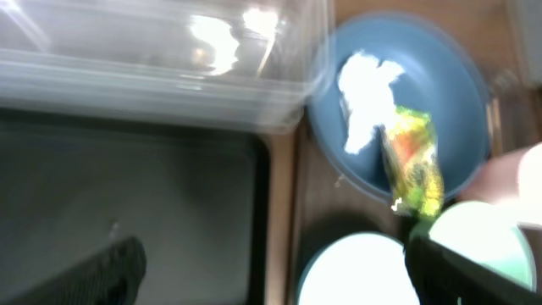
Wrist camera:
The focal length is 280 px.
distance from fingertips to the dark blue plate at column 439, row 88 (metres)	0.317
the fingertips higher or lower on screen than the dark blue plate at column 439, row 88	lower
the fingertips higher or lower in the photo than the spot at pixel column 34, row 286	higher
